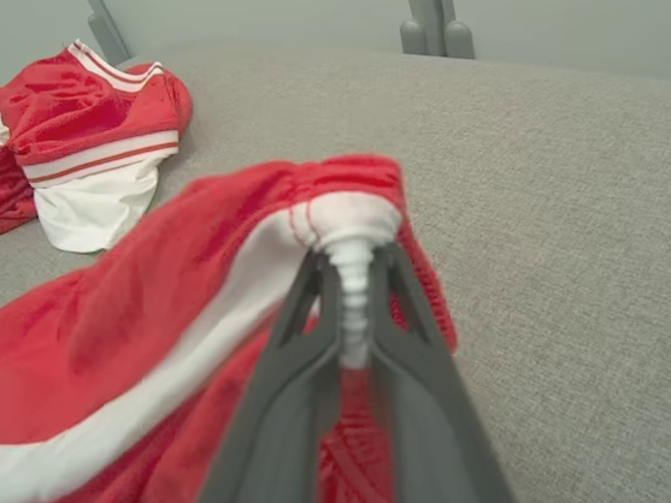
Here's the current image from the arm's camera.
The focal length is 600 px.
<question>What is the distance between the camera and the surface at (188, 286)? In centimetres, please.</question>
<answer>Looks like 11.4 cm.</answer>
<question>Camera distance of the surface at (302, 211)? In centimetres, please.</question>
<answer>It's about 9.2 cm away.</answer>
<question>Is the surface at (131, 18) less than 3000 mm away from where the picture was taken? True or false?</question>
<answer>True</answer>
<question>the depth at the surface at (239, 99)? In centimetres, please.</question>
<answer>Somewhere near 45.5 cm.</answer>
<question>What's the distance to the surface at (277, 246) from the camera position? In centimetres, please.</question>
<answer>Somewhere near 9.9 cm.</answer>
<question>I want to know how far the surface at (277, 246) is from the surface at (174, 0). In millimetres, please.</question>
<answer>1137 mm</answer>
